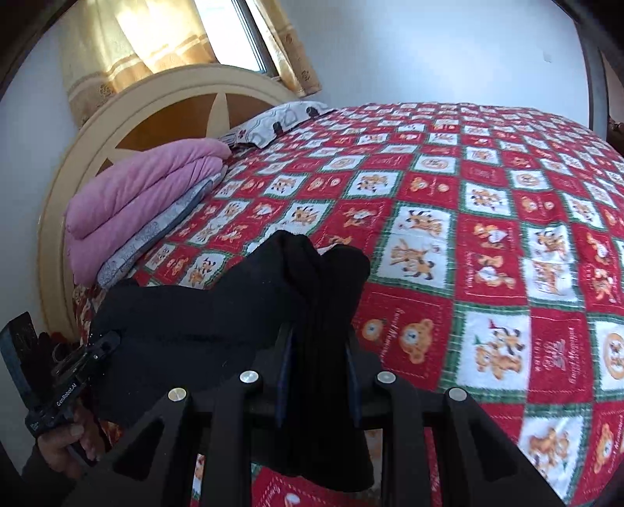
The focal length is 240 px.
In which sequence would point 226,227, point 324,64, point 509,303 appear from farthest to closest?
point 324,64
point 226,227
point 509,303

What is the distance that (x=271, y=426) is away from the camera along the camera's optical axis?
6.2cm

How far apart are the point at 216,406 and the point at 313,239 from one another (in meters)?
0.24

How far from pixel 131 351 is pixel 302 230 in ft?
0.84

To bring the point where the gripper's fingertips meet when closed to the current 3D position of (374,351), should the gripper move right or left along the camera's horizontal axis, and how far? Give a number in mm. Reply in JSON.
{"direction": "right", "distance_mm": 46}

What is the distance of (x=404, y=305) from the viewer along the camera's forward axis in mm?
194

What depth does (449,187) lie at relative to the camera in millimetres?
295

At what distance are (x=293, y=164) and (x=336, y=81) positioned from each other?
67.78 inches

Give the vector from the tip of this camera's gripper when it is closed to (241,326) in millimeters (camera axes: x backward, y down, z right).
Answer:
(-10, -1, -45)

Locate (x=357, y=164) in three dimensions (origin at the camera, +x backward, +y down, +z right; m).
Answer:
(-0.417, -0.196, 0.081)

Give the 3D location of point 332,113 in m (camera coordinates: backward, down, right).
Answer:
(-0.956, -0.733, 0.089)

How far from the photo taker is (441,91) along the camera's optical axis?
4.076 ft

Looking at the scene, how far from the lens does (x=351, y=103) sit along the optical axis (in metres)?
1.67

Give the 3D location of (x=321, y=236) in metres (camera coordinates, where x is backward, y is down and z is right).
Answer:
(-0.292, -0.040, 0.010)

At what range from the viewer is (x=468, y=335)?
0.513 feet

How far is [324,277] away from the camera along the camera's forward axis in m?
0.14

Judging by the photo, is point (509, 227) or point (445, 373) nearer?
point (445, 373)

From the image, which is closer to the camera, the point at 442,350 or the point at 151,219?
the point at 442,350

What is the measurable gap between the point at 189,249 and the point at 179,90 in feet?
2.72

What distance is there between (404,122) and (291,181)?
428 mm

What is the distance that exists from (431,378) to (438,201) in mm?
232

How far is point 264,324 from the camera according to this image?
5.16 inches

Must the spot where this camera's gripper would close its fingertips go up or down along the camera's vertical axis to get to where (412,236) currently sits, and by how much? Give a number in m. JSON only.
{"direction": "up", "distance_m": 0.072}

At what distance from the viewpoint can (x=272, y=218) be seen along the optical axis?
36.2cm

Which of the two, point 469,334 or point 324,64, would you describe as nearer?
point 469,334

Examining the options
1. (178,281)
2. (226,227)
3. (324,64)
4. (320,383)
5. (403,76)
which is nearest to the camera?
(320,383)

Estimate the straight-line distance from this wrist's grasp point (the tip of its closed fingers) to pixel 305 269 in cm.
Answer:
3.7
